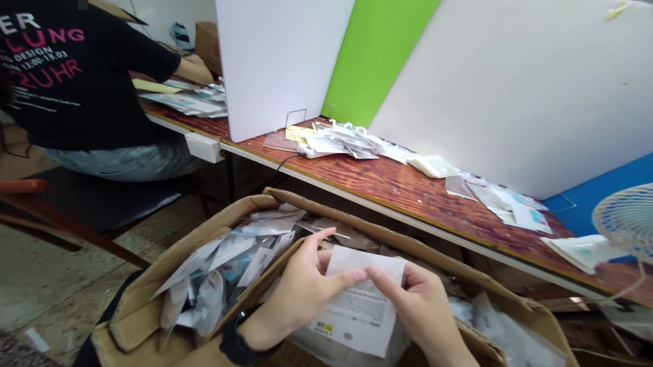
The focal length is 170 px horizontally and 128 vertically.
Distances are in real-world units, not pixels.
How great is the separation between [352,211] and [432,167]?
808 mm

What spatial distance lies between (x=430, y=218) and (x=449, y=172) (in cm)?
34.9

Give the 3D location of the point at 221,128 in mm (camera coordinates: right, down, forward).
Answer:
(-314, -221, 510)

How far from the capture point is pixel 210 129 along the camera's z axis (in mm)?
487

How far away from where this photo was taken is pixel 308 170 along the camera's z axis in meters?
0.458

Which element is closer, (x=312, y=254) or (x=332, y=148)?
(x=312, y=254)

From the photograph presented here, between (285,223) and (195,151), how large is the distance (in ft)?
1.241

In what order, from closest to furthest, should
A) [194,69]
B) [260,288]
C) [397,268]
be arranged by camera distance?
[397,268]
[260,288]
[194,69]

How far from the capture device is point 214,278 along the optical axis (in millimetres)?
338

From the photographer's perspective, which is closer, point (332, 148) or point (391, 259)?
point (391, 259)

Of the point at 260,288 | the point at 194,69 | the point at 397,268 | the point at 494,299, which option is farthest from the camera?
the point at 194,69

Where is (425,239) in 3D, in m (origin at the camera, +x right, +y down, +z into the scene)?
(0.765, 0.569, 1.338)

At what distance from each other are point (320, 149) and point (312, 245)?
372mm

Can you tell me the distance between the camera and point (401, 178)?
571 millimetres

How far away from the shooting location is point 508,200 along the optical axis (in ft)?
1.979

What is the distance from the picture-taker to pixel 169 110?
1.663 ft

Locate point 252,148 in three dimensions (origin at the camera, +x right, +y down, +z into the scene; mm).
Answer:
(-207, -129, 478)

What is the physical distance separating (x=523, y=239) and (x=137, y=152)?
1.145m

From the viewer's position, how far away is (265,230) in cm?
37.8

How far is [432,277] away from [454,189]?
0.577 metres

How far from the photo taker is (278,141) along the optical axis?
56.2cm

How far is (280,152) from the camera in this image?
0.486m

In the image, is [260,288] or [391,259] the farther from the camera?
[260,288]
